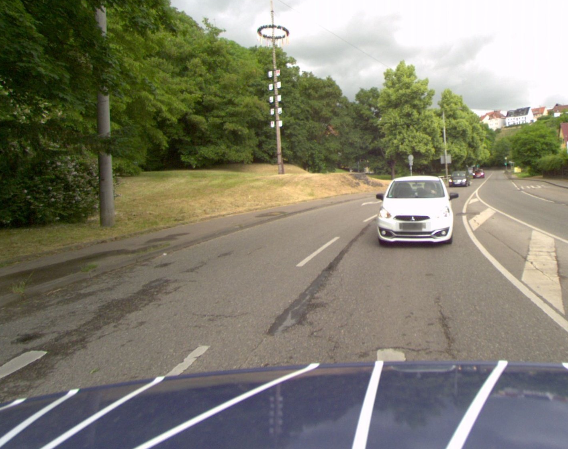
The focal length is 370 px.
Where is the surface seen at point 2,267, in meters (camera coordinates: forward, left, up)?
(8.62, 5.01, -0.70)

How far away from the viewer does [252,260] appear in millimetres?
7960

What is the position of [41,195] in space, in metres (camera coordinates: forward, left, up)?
(12.04, 6.30, 0.89)

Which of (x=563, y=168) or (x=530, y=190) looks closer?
(x=530, y=190)

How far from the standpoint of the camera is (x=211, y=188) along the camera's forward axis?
76.3 ft

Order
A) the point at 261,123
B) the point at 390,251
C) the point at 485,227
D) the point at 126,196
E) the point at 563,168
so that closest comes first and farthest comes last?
the point at 390,251 < the point at 485,227 < the point at 126,196 < the point at 563,168 < the point at 261,123

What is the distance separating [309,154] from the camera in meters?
58.1

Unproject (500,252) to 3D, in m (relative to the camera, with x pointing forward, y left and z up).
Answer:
(6.67, -4.35, -0.63)

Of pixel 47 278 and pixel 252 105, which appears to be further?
pixel 252 105

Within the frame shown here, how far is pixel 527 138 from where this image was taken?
40.9 m

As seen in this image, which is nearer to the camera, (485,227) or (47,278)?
(47,278)

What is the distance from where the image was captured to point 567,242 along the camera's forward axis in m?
6.96

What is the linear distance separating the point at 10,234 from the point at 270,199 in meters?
10.5

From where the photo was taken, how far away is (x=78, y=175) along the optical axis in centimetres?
1292

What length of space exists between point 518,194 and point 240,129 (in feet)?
92.2

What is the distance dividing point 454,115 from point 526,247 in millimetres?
56439

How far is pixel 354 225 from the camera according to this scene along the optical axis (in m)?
11.9

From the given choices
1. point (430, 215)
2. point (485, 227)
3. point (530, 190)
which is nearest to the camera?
point (430, 215)

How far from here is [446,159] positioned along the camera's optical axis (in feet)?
158

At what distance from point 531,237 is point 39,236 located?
12418 mm

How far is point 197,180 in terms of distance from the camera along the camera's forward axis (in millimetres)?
27053

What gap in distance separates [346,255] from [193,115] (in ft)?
112

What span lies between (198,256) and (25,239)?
4885 millimetres
